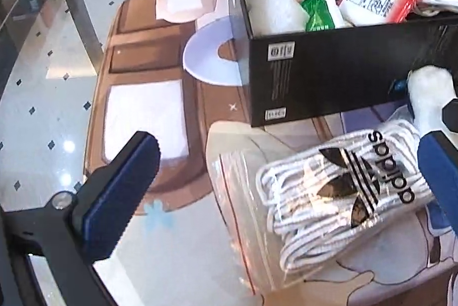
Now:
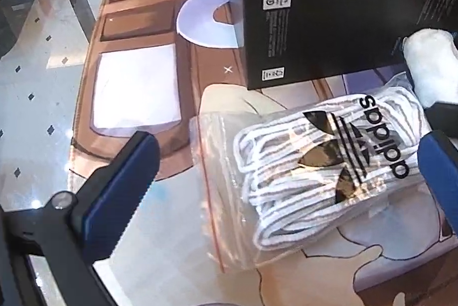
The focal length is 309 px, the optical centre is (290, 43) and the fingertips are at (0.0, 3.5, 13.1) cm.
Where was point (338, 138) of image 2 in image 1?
[350, 171]
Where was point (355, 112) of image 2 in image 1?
[365, 146]
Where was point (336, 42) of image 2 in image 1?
[335, 85]
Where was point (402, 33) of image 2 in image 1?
[398, 74]
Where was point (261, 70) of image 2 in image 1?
[264, 110]
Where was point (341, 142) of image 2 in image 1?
[354, 175]
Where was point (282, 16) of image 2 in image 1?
[285, 65]
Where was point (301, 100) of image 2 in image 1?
[302, 137]
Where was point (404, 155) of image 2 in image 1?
[409, 182]
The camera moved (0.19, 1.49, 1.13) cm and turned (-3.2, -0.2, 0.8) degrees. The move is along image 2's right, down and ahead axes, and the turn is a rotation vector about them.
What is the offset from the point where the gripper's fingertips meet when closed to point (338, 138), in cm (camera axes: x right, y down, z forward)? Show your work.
Match in image 1: (350, 171)
Lens distortion: too large to triangulate
Depth ~ 13.3 cm
Right of the camera = (x - centre x) * depth / focal length = (338 - 290) * 13.3 / 309 = 2.1 cm
Down from the camera = (y - centre y) * depth / focal length = (138 - 43) * 13.3 / 309 = 4.1 cm
Offset = (right, down, depth) - fingertips = (2.1, 4.1, 13.3) - (0.0, 3.5, 13.1) = (2.1, 0.6, 0.2) cm
Between the fingers? maybe
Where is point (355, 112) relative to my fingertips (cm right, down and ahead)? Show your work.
Match in image 1: (365, 146)
Lens distortion: too large to triangulate
Depth ~ 14.3 cm
Right of the camera = (x - centre x) * depth / focal length = (355 - 290) * 14.3 / 309 = 3.0 cm
Down from the camera = (y - centre y) * depth / focal length = (112 - 43) * 14.3 / 309 = 3.2 cm
Offset = (right, down, depth) - fingertips = (3.0, 3.2, 14.3) - (0.0, 3.5, 13.1) = (3.0, -0.3, 1.2) cm
Between the fingers? maybe
